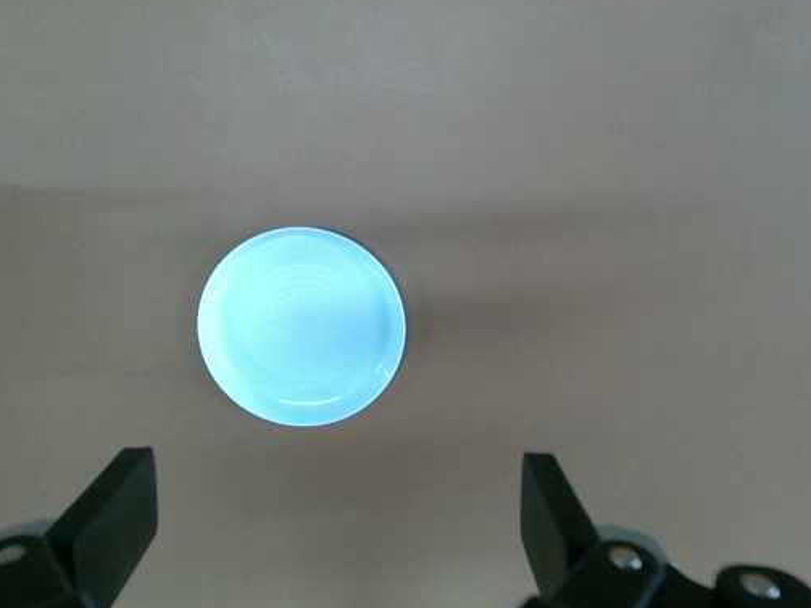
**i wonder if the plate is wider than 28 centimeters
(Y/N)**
N.

